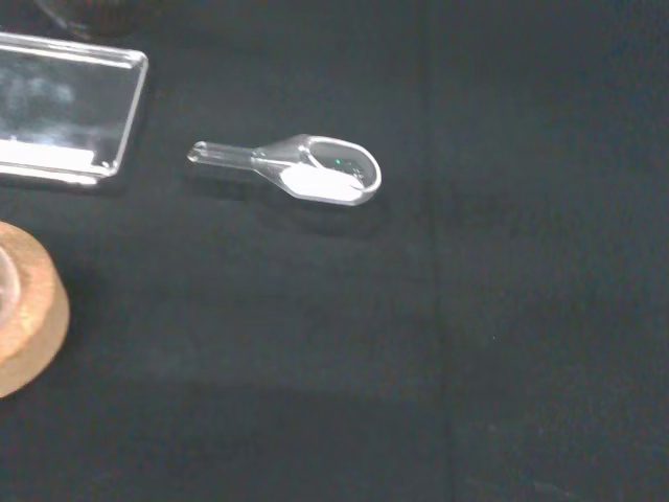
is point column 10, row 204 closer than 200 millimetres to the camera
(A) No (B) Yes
(A) No
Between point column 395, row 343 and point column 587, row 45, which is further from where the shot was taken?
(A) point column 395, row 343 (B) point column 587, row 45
(B) point column 587, row 45
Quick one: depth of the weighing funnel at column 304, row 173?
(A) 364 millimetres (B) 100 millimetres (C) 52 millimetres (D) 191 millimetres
(A) 364 millimetres
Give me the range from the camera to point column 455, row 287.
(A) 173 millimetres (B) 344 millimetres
(B) 344 millimetres
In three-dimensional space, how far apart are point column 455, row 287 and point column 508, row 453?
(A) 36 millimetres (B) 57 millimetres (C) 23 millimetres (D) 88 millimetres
(D) 88 millimetres
